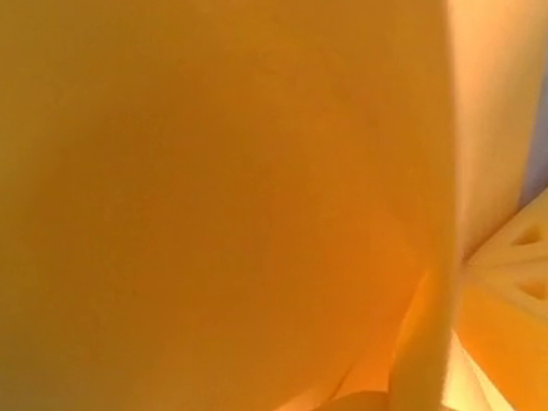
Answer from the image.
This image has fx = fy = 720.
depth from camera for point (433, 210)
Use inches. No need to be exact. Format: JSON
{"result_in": 5}

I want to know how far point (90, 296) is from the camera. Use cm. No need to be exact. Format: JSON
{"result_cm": 8}

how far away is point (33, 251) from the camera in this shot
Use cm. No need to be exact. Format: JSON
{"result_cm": 7}

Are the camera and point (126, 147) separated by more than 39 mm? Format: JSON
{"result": true}

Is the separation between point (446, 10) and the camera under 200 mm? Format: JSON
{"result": true}

